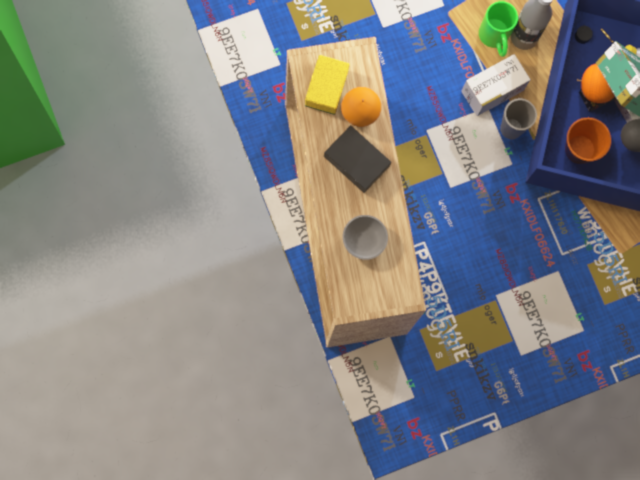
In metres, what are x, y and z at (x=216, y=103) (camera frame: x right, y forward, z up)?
(-0.279, 3.567, 0.368)

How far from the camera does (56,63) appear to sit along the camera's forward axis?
3.572 meters

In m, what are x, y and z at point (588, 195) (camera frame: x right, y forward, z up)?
(0.545, 2.686, 0.090)

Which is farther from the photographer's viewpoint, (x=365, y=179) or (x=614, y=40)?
(x=614, y=40)

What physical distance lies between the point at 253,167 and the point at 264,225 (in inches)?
32.19

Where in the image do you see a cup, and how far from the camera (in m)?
(517, 118), 2.722 m

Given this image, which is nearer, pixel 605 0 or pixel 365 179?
pixel 365 179

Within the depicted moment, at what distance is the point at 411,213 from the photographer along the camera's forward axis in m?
2.689

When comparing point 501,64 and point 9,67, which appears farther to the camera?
point 9,67

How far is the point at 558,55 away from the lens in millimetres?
2692

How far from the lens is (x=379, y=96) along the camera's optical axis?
2.391 metres

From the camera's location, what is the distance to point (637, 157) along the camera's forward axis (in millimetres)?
2727

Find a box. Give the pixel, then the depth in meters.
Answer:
(495, 85), 2.674 meters

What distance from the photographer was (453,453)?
3.405 metres

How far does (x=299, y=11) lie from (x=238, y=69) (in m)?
0.180

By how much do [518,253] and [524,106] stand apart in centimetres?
29.7

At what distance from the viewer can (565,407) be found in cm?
344.0

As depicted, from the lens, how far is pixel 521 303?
8.728ft

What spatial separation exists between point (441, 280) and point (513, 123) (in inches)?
14.31
